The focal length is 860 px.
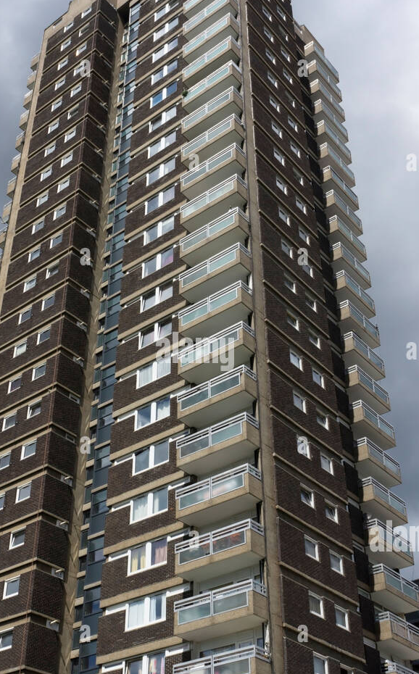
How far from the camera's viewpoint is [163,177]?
4547 cm

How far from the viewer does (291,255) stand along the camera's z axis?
4227 centimetres

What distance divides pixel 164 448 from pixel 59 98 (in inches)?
1293

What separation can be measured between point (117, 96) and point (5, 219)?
35.7 feet

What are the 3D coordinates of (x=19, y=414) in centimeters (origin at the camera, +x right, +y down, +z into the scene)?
(-948, 389, 4285)

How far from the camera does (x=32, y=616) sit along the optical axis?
34822mm

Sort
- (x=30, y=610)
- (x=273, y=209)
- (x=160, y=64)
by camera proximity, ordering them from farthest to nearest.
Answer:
(x=160, y=64), (x=273, y=209), (x=30, y=610)

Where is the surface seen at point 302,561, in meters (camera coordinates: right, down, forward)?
(3.40, 8.19, 31.17)

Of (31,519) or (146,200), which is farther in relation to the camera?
(146,200)

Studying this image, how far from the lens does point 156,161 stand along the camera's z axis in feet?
154

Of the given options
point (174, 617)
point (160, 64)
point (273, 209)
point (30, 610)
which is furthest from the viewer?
point (160, 64)

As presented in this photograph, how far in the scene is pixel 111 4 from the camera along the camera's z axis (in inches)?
2492

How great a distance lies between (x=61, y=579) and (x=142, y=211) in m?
19.2

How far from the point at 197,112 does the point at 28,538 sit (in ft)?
76.9

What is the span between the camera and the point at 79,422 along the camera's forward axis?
41979 millimetres

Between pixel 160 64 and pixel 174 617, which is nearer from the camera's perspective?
pixel 174 617

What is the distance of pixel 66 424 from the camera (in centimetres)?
4122

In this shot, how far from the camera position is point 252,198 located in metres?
41.1

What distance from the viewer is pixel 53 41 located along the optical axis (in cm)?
6493

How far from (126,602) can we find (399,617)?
1358 centimetres

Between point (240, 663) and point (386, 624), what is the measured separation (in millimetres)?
11539

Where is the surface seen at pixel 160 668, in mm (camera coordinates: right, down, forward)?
(-1675, 11370, 29006)

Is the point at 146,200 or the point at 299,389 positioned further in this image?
the point at 146,200
